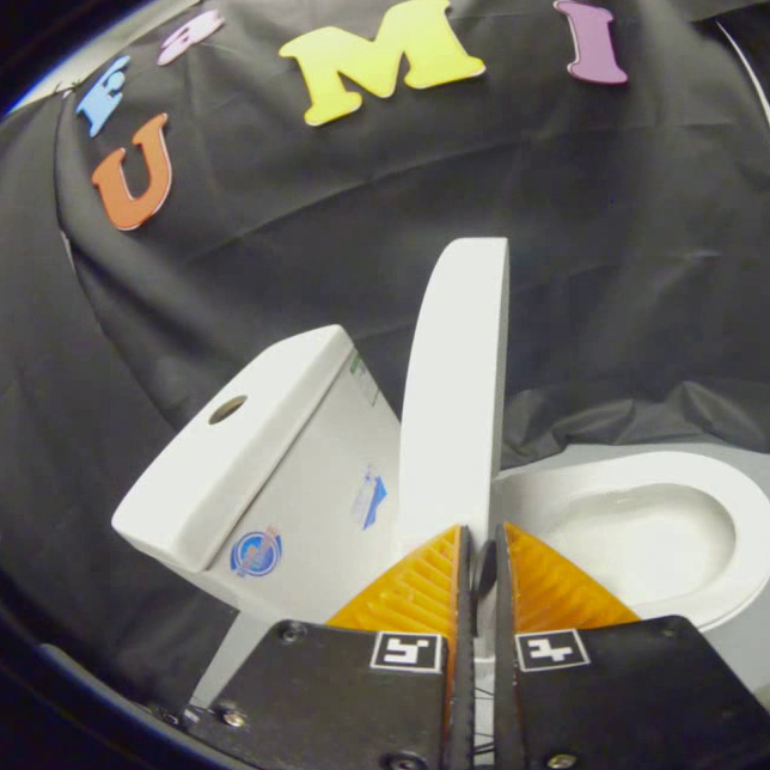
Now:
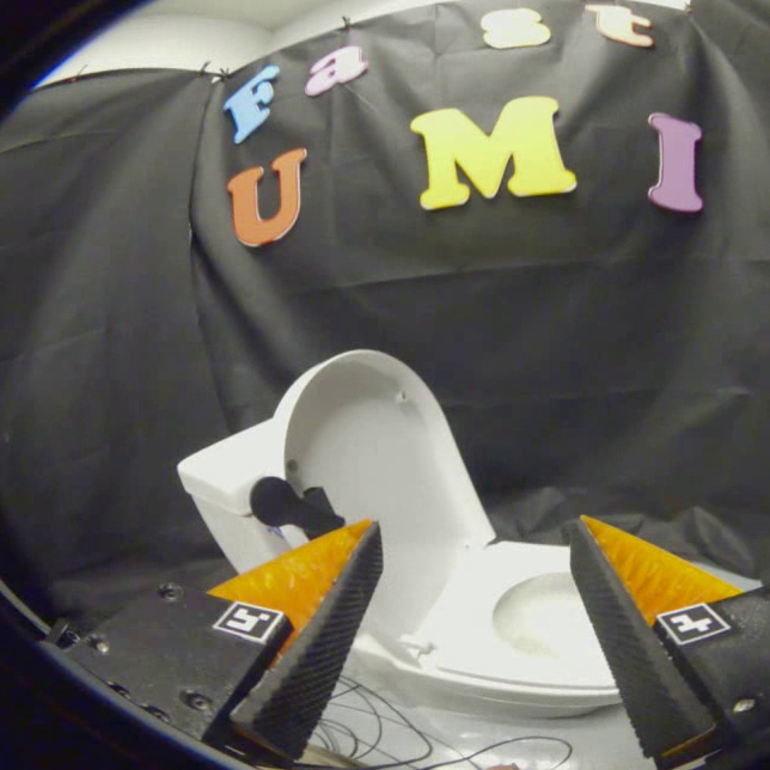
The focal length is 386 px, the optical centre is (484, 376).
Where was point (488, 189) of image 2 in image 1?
[382, 89]
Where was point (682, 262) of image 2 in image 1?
[618, 132]
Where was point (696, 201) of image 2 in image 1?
[620, 74]
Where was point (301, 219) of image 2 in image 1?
[176, 181]
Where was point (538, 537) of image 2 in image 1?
[532, 449]
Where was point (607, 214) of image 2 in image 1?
[526, 94]
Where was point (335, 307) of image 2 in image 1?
[238, 259]
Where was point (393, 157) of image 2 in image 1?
[266, 87]
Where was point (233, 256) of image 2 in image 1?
[115, 246]
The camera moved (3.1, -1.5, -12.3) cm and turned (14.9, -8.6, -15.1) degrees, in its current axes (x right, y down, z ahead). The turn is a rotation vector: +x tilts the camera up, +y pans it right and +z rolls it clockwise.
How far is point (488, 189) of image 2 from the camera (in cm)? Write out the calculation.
Match in image 1: (382, 89)
Lens distortion: too large to triangulate
Depth ≈ 83.9 cm
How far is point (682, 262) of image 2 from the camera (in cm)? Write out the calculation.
Match in image 1: (618, 132)
Lens distortion: too large to triangulate
Depth ≈ 85.2 cm
